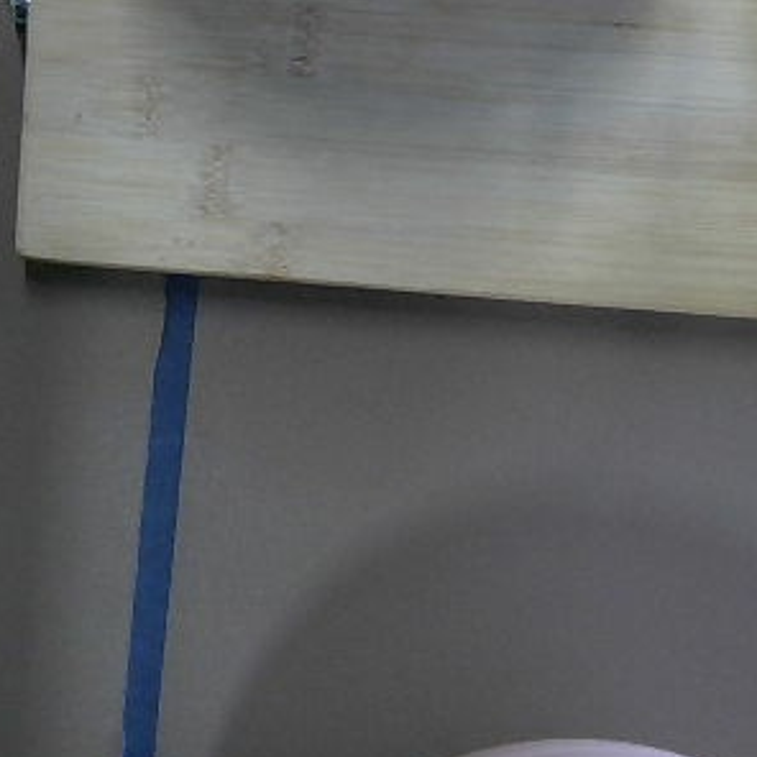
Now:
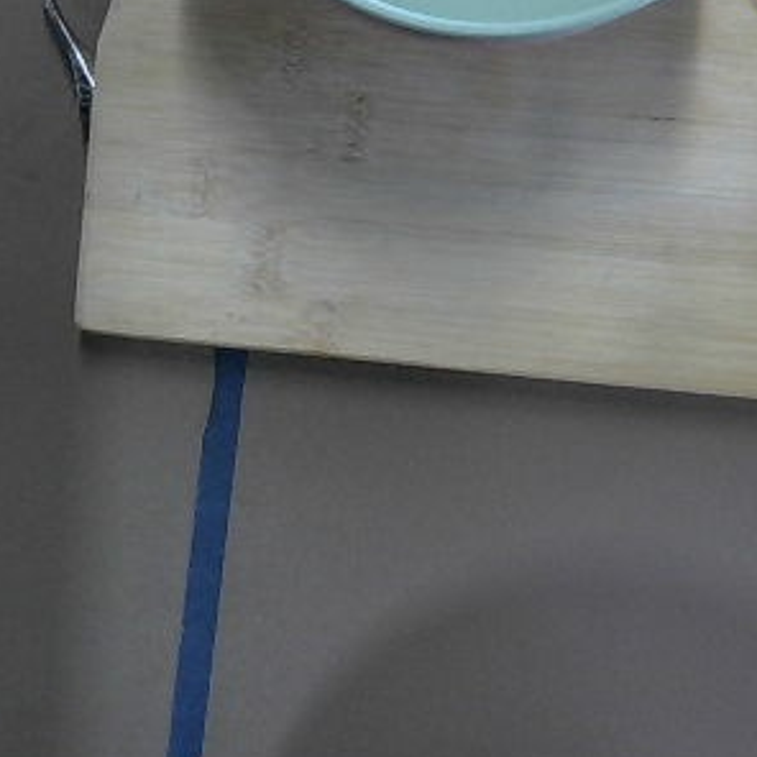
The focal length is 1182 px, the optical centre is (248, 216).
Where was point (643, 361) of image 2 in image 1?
[609, 279]
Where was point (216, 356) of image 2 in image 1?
[165, 284]
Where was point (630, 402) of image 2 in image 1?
[596, 323]
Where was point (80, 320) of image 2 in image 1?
[21, 248]
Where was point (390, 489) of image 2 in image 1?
[349, 418]
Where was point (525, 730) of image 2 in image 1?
[493, 663]
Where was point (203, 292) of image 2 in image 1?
[149, 217]
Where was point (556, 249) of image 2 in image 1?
[516, 164]
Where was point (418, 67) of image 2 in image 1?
out of view
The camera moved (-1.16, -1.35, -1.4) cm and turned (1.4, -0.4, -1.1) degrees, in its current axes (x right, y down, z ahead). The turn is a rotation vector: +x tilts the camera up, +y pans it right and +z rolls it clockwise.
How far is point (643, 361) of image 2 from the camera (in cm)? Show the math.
Same point in image 1: (609, 279)
Lens distortion: small
With the camera's turn undone = (609, 279) rotated by (-1.4, 0.4, 1.1) degrees = (617, 315)
Shift in y = 315 - 361 = -46 px
Pixels from centre = 315 - 216 = 99 px
Depth = (focal length · move down - pixels from centre · move ahead) / shift = (1182 · (-1.35) - 99 · (-1.4)) / (-46) = (-1595.7 - (-138.6)) / (-46) = -1457.1 / (-46) = 31.7 cm
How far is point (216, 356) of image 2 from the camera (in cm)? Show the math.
Same point in image 1: (165, 284)
Lens distortion: small
With the camera's turn undone = (165, 284) rotated by (-1.4, 0.4, 1.1) degrees = (172, 311)
Shift in y = 311 - 356 = -45 px
Pixels from centre = 311 - 216 = 95 px
Depth = (focal length · move down - pixels from centre · move ahead) / shift = (1182 · (-1.35) - 95 · (-1.4)) / (-45) = (-1595.7 - (-133)) / (-45) = -1462.7 / (-45) = 32.5 cm
